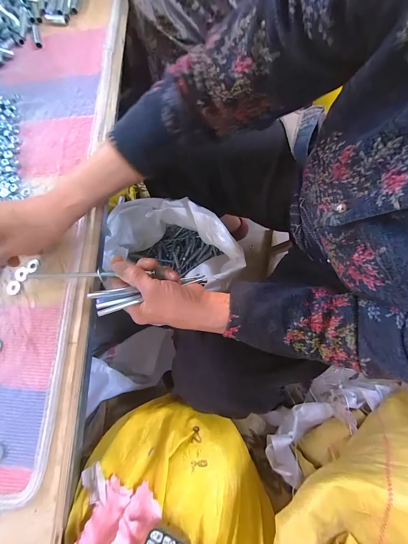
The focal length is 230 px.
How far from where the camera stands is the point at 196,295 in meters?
0.268

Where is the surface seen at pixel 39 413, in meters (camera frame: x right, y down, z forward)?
(-0.202, 0.174, 0.282)

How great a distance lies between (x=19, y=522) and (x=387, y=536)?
40.9cm

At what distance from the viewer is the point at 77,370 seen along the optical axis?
29.6 cm

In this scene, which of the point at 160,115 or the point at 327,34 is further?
the point at 160,115

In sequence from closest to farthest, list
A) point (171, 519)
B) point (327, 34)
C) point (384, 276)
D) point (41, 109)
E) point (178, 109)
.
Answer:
point (327, 34) → point (384, 276) → point (178, 109) → point (171, 519) → point (41, 109)

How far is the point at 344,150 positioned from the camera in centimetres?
21.0

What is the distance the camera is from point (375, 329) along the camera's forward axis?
0.817ft

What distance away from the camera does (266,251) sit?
74.4 cm

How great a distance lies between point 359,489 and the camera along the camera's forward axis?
25.7 cm

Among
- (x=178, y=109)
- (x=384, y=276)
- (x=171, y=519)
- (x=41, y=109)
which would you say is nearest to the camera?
(x=384, y=276)

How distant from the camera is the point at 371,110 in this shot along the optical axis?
7.15 inches

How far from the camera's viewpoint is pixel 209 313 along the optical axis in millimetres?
264

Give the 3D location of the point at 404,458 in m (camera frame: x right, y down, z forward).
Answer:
(0.251, 0.233, 0.287)

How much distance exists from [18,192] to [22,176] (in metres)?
0.029

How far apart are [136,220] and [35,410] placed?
1.319 ft

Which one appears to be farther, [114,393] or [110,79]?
[114,393]

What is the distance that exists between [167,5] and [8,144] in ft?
1.313

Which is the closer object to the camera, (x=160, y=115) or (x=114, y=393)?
(x=160, y=115)

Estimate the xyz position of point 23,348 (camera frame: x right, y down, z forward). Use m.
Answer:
(-0.234, 0.099, 0.298)

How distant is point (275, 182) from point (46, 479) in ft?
1.751

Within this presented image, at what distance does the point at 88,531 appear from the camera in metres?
0.304

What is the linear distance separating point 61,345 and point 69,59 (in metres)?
0.484
